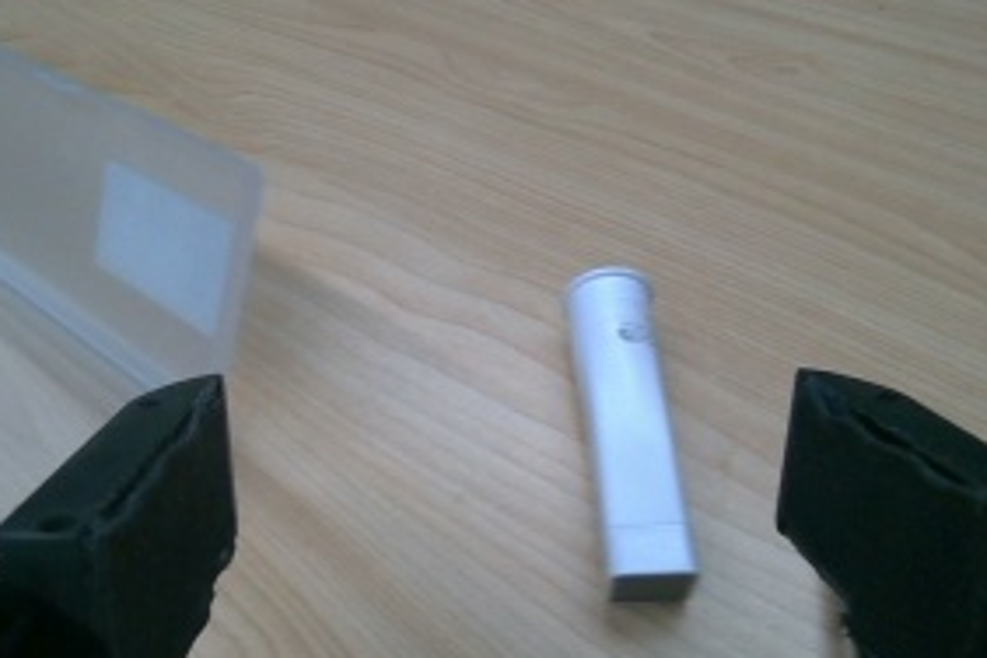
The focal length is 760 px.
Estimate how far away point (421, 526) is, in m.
0.200
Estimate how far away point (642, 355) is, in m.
0.199
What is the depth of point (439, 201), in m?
0.281
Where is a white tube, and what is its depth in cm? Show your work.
Pixel: (642, 509)
Edges: (594, 440), (670, 428)
Span in the image = √((670 − 594)² + (440 − 428)²) = 77 px
Real span ≈ 1.9 cm
Depth = focal length × real span ÷ span in the image = 760 × 1.9 ÷ 77 = 18.8 cm
